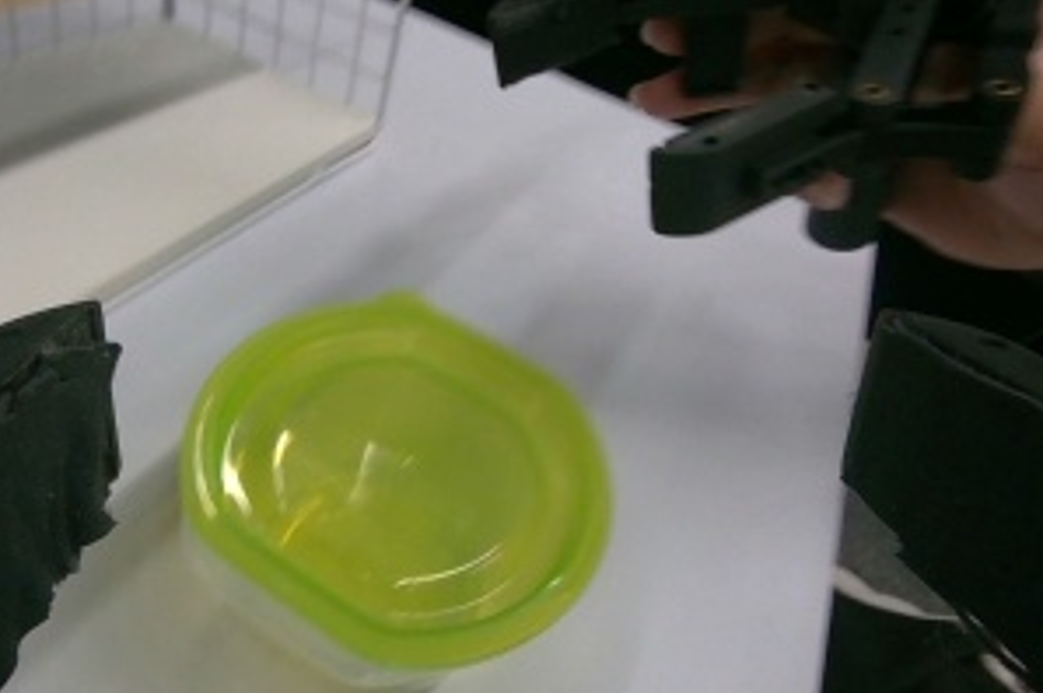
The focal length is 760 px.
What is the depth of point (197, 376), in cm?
27.2
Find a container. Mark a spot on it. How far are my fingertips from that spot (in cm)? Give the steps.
Where the fingertips would meet: at (474, 359), depth ≈ 11.4 cm
Container: at (393, 484), depth ≈ 18.7 cm
Forward = object depth − fingertip depth = 18.7 − 11.4 = 7.3 cm
Right of the fingertips ≈ -1.4 cm
Down from the fingertips ≈ 3.6 cm
Total distance = √(forward² + right² + down²) = √(7.3² + (-1.4)² + 3.6²) = 8.3 cm
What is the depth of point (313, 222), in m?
0.357
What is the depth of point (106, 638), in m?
0.199
